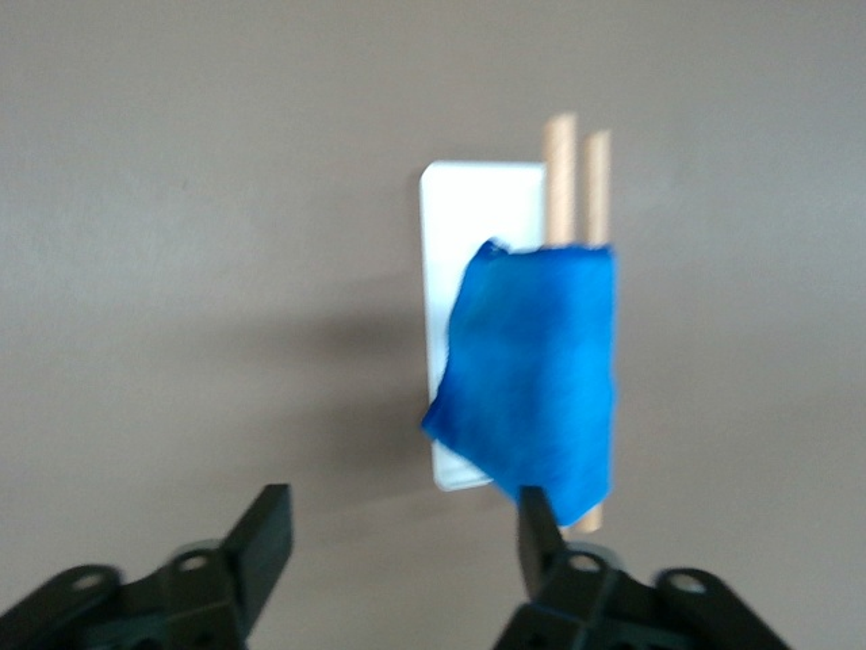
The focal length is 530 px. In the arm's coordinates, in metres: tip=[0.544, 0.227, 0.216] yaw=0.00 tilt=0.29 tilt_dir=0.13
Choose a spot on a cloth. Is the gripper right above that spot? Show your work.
Cloth: at (521, 405)
Where the gripper would land: (334, 404)
Offset right in the image ≈ 0.094 m
Offset up in the image ≈ 0.012 m
Image right, in the arm's axes = (cos(yaw), sin(yaw)) = (cos(0.00), sin(0.00)) = (1.000, 0.000)
Image up, in the arm's axes = (-sin(yaw), cos(yaw)) = (0.000, 1.000)
Move = offset right · image right + offset up · image up = 0.094 · (1.000, 0.000) + 0.012 · (0.000, 1.000) = (0.094, 0.012) m
New position = tip + move = (0.544, 0.227) + (0.094, 0.012) = (0.638, 0.239) m
Length of the move = √(0.094² + 0.012²) = 0.095 m
Lined up (within 0.02 m)? 0.095 ≥ 0.02, so no
